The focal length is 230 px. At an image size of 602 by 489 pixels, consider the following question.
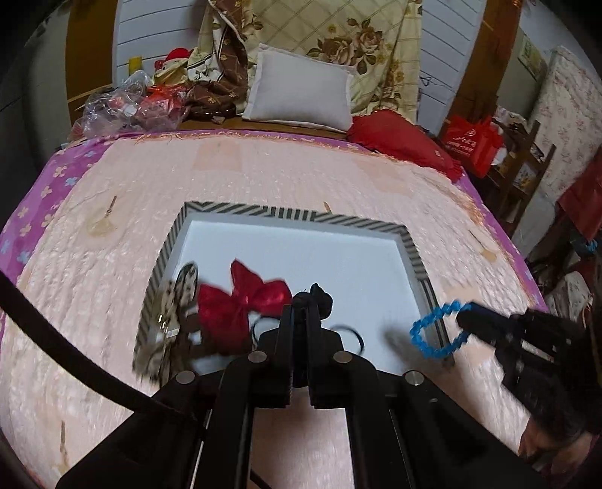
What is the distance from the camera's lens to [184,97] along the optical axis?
1.958ft

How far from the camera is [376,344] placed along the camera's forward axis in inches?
9.46

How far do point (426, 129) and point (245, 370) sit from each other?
1.434m

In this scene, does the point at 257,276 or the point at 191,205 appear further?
the point at 191,205

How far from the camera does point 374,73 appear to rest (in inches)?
28.42

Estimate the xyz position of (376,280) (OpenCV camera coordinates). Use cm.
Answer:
(10.1, 3.8, 30.0)

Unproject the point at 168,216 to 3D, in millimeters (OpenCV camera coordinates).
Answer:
(-201, -55, 307)

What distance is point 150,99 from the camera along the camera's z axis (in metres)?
0.529

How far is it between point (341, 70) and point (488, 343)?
1.051m

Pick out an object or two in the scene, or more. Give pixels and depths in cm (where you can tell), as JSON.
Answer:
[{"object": "red bow", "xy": [245, 301], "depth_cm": 21.4}, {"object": "black hair accessory", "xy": [320, 295]}, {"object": "white pillow", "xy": [301, 94], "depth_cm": 69.6}, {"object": "red cushion", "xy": [406, 139], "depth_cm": 62.1}, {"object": "blue bead bracelet", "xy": [437, 331]}, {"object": "red bag", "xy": [470, 139], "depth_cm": 87.5}]

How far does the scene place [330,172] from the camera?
18.38 inches

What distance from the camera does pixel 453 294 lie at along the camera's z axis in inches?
12.37

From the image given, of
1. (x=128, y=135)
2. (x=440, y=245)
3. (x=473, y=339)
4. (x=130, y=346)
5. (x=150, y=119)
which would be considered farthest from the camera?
(x=150, y=119)

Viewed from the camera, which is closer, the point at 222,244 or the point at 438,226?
the point at 222,244

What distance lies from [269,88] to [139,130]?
47.4cm

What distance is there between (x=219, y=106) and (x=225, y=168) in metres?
0.413

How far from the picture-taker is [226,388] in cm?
6.2

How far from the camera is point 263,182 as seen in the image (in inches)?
15.84
